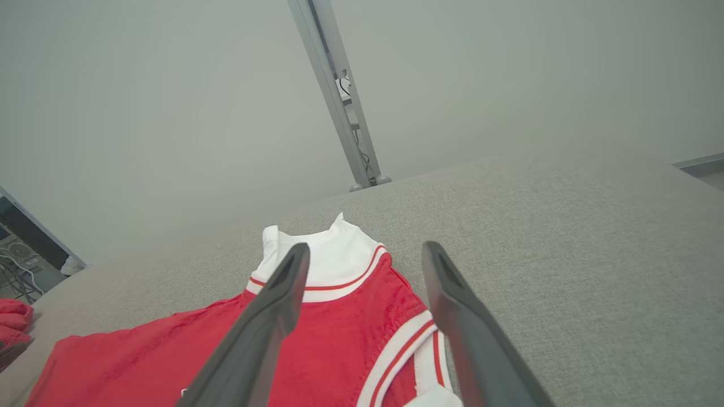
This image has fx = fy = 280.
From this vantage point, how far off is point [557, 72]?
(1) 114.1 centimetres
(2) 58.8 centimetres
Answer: 2
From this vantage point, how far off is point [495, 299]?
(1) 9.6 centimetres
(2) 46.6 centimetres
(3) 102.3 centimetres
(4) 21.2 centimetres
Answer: 4
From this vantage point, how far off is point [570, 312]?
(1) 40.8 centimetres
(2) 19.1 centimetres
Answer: 2
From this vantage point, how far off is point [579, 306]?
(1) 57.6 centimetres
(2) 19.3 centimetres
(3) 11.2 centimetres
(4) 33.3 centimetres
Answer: 2
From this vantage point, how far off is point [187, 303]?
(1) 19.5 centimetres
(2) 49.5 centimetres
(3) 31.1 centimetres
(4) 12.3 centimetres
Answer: 3
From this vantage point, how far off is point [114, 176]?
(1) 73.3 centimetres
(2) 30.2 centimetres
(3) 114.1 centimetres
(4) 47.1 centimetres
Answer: 1
